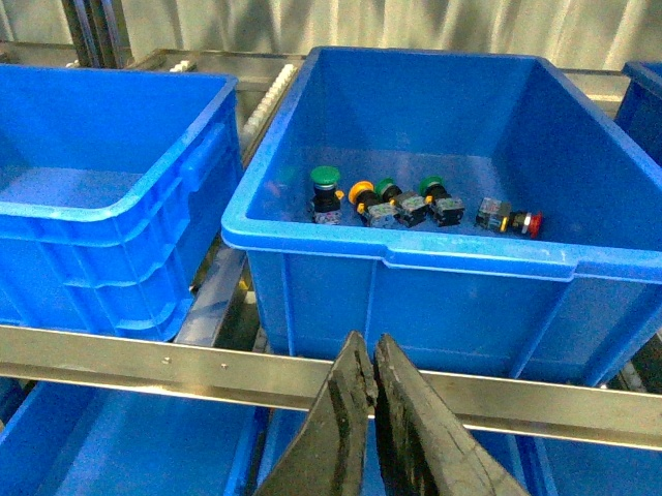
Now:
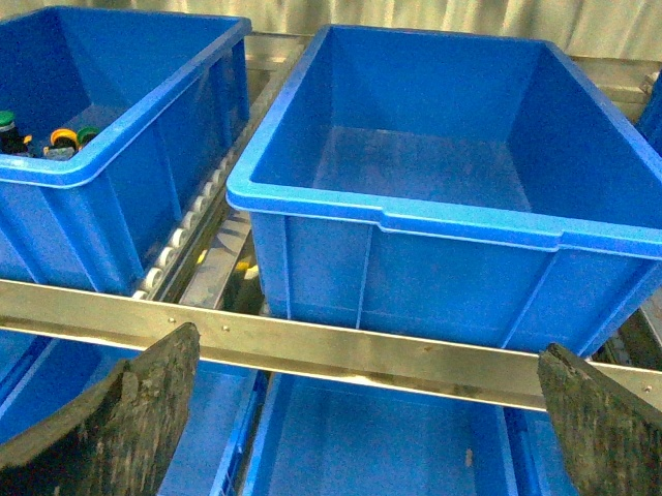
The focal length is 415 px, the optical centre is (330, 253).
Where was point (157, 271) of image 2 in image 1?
hidden
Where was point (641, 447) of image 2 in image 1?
on the gripper
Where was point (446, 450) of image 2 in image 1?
hidden
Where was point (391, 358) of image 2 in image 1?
hidden
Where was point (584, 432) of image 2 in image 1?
on the gripper
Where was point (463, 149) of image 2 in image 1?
[459, 166]
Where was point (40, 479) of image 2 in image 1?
on the gripper
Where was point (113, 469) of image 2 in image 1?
on the gripper
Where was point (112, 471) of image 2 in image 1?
on the gripper
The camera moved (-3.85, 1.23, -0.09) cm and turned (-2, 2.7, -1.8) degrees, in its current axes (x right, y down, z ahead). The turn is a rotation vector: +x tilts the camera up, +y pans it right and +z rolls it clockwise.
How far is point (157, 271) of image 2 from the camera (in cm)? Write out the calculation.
In image 1: hidden, so can't triangulate
Depth by eye ≈ 44.2 cm
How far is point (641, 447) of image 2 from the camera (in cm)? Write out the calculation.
In image 1: it moves with the camera, so can't triangulate
Depth by eye ≈ 7.3 cm
